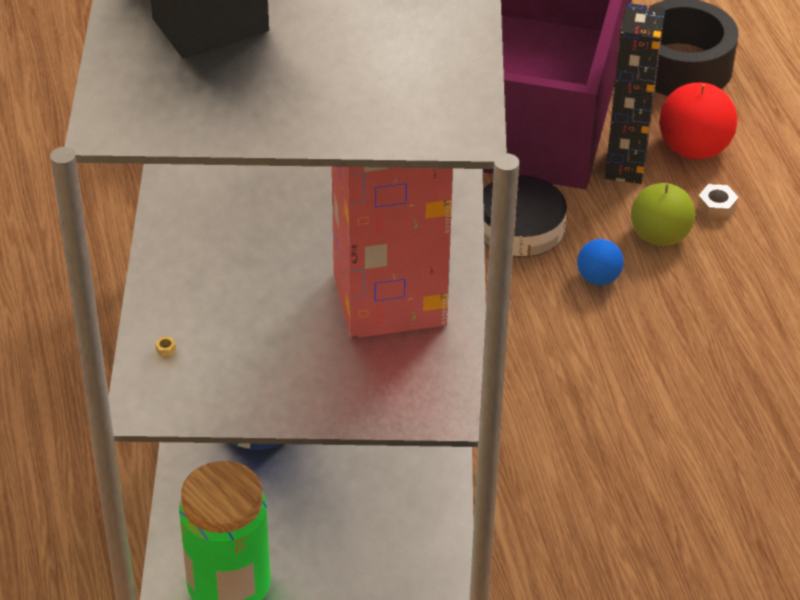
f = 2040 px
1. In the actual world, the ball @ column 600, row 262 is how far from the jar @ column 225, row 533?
0.50 meters
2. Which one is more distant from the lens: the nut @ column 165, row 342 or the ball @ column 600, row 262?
The ball
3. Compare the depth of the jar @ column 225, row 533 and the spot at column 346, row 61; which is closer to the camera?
The spot at column 346, row 61
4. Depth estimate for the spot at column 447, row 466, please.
1.74 meters
